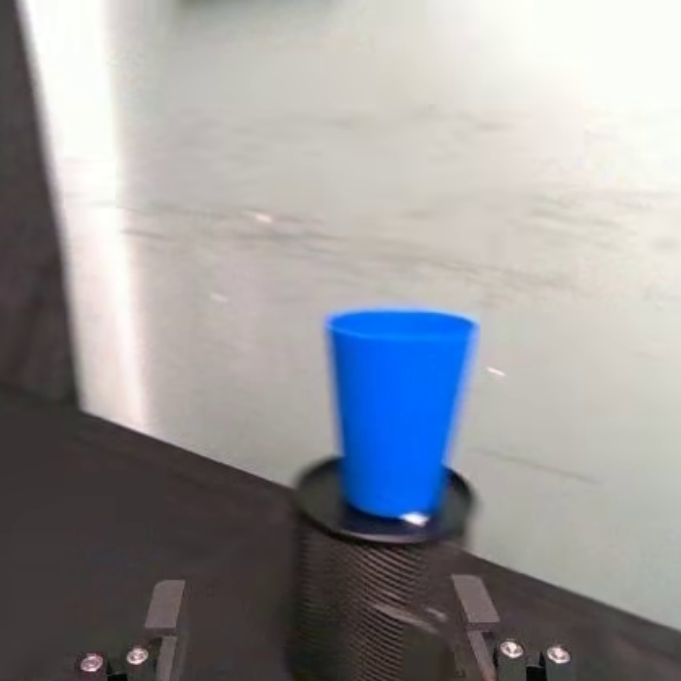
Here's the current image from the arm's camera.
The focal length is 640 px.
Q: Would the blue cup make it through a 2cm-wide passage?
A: No.
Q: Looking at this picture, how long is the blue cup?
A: The actual length of the blue cup is close to 9.5cm.
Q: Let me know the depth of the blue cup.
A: The z-distance from the camera to the blue cup is 24.7cm.
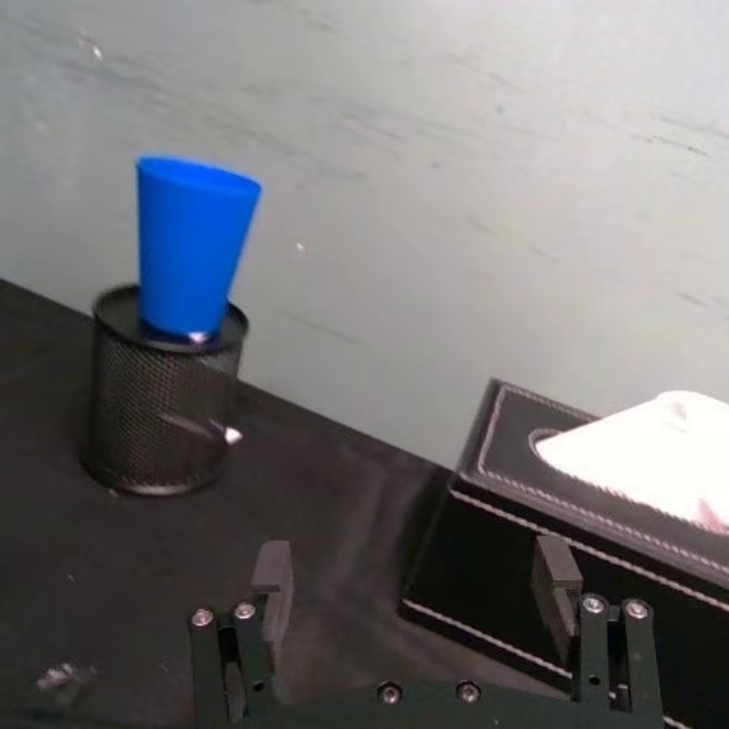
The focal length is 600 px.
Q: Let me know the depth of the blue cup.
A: The z-distance from the camera to the blue cup is 28.3cm.
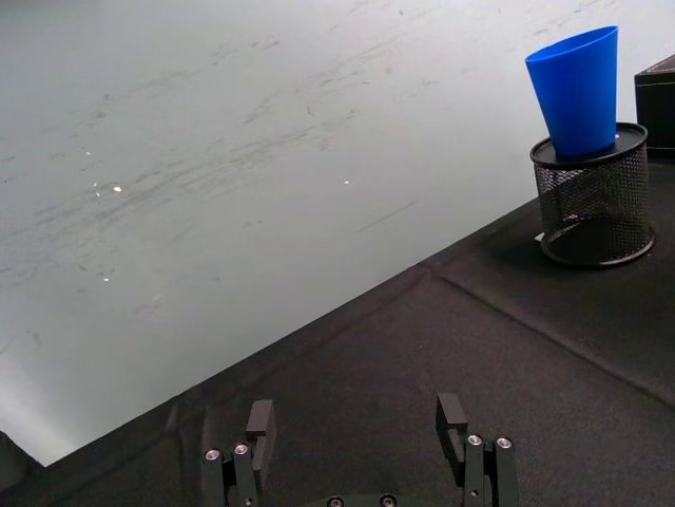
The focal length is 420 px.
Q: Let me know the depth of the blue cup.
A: The z-distance from the camera to the blue cup is 30.0cm.
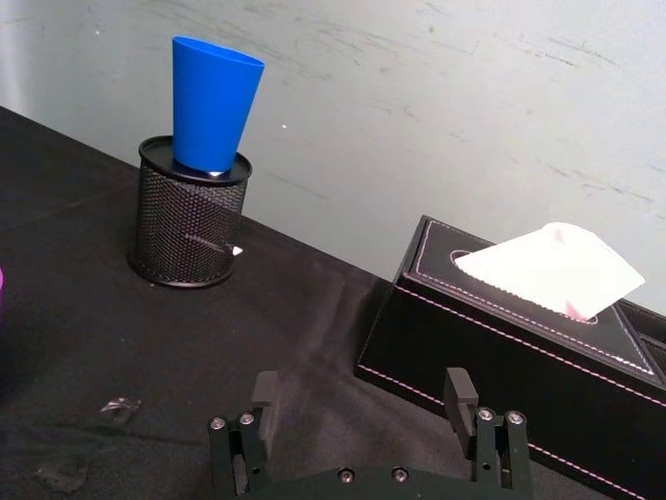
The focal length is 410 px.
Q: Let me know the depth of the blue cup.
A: The z-distance from the camera to the blue cup is 26.3cm.
